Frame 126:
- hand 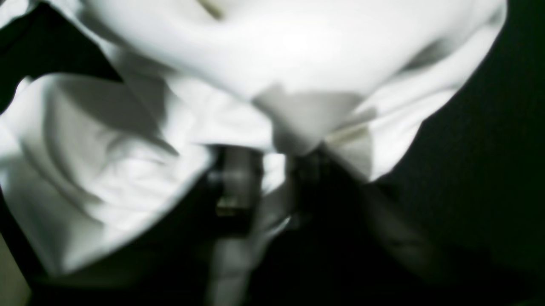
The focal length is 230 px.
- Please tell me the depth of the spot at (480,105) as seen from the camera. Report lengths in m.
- 0.105 meters
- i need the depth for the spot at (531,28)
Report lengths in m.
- 0.106 meters
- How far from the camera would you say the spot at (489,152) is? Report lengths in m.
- 0.103 meters
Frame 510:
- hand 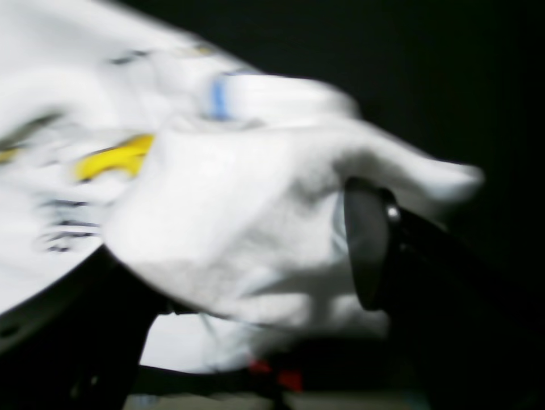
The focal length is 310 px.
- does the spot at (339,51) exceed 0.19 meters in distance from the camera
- yes
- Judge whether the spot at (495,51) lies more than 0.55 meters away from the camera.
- no
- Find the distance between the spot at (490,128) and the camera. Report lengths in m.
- 0.246 meters
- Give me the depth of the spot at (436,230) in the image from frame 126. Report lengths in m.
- 0.102 meters
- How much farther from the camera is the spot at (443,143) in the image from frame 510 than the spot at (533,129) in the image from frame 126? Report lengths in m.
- 0.141 meters
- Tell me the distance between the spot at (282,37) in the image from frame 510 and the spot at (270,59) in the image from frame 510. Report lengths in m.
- 0.019 meters
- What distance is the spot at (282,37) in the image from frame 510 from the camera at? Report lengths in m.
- 0.240 meters
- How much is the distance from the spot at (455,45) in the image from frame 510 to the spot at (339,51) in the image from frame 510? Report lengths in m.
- 0.095 meters
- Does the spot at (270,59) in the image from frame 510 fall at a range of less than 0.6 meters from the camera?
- yes
